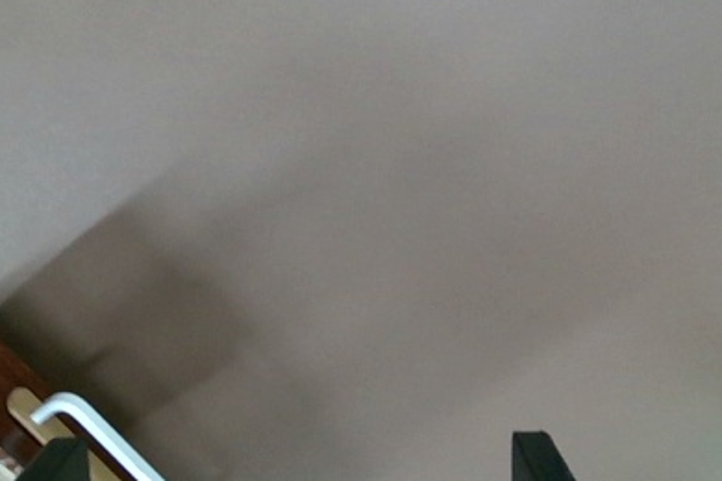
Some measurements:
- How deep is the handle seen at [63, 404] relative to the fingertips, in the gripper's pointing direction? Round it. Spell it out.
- Thirty-three centimetres.
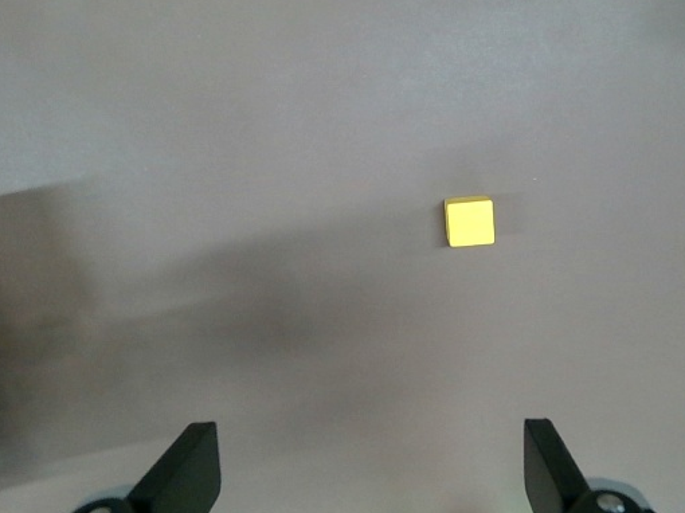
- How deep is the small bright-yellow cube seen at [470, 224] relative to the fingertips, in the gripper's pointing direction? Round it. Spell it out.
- Forty-two centimetres.
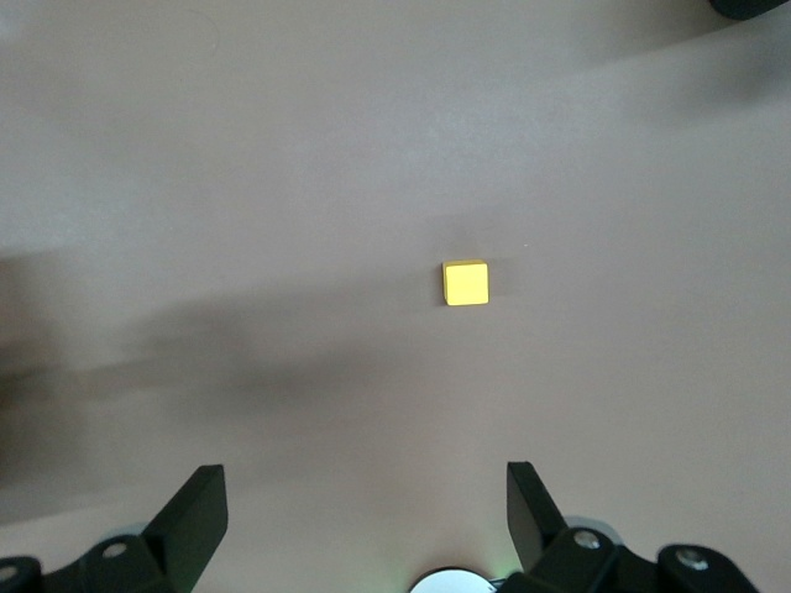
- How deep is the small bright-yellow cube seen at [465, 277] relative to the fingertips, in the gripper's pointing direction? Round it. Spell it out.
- Forty-two centimetres.
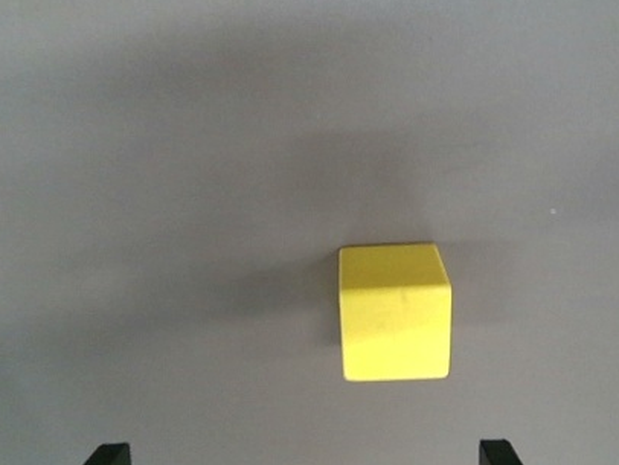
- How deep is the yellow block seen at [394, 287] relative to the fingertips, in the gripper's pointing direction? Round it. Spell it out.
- Ten centimetres.
